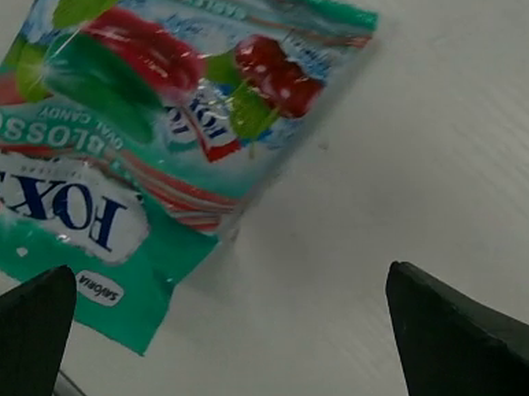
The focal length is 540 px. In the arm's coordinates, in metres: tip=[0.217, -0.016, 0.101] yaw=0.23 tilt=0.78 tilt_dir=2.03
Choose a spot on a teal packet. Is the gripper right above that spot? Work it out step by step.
Teal packet: at (134, 117)
Going straight down, the gripper lands at: (283, 228)
Offset right in the picture ≈ -0.051 m
Offset up in the picture ≈ 0.047 m
Picture right, in the arm's axes = (cos(yaw), sin(yaw)) = (cos(0.23), sin(0.23)) = (0.974, 0.228)
Picture up, in the arm's axes = (-sin(yaw), cos(yaw)) = (-0.228, 0.974)
Move = offset right · picture right + offset up · picture up = -0.051 · (0.974, 0.228) + 0.047 · (-0.228, 0.974) = (-0.060, 0.034) m
Goal = tip + move = (0.217, -0.016) + (-0.060, 0.034) = (0.157, 0.018) m
Distance to move = √((-0.060)² + 0.034²) = 0.069 m
Lined up (within 0.02 m)? 0.069 ≥ 0.02, so no
